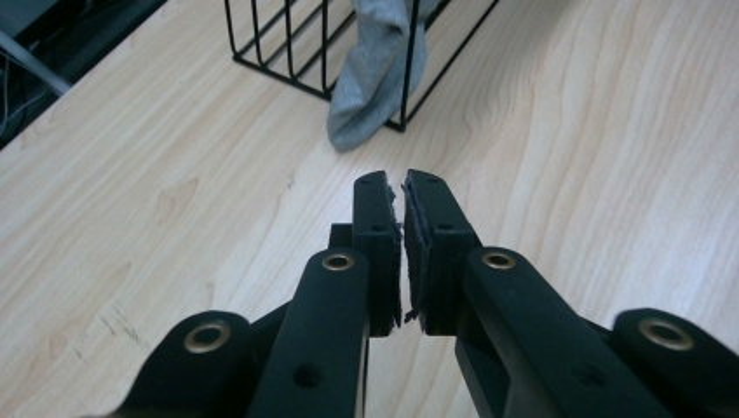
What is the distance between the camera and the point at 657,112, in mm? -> 210 mm
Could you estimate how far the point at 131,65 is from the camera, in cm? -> 32.6 cm
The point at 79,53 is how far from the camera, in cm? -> 152.2 cm
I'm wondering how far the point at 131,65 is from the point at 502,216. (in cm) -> 33.1 cm
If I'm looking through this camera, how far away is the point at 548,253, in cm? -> 18.8 cm
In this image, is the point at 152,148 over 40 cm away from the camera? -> No
